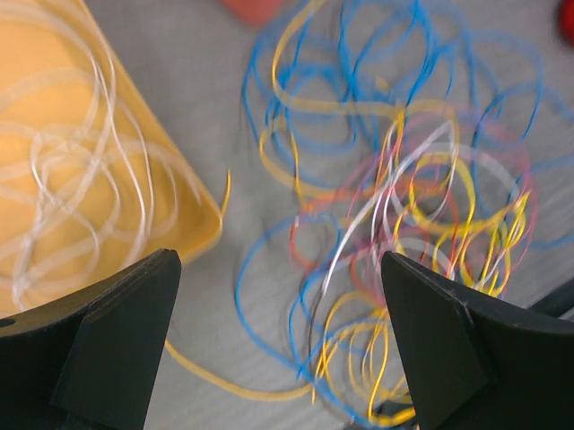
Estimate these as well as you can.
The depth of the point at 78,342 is 0.076 meters.
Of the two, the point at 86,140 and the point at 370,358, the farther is the point at 370,358.
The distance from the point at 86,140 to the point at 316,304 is 0.196 meters.
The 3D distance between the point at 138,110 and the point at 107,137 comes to 0.027 meters.
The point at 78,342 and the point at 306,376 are 0.226 meters apart.
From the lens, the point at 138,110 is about 0.230 meters away.
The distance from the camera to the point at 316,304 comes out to 0.272 meters.
